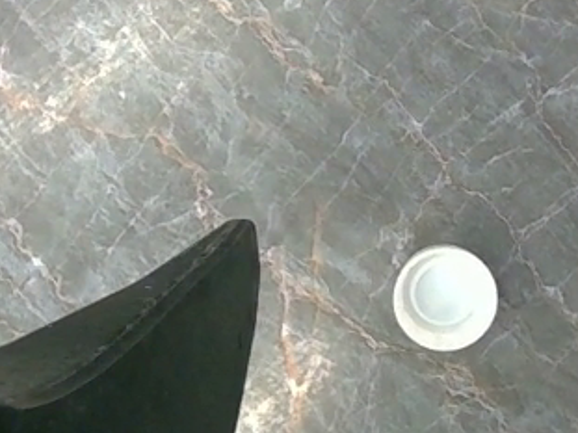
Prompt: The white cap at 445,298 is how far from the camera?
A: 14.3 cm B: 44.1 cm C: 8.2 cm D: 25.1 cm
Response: D

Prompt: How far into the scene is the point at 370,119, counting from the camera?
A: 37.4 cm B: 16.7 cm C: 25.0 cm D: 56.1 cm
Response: C

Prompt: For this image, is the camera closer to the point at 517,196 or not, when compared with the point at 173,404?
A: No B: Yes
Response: A

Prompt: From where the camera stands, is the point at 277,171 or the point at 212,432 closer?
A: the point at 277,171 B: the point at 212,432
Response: B

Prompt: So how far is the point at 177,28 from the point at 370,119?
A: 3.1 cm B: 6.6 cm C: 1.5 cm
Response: B

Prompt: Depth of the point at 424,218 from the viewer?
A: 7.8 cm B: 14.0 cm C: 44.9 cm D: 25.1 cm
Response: D

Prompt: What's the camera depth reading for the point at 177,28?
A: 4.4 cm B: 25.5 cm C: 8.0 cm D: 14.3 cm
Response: B

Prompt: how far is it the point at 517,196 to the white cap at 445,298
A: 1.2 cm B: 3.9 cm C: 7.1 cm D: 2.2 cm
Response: B

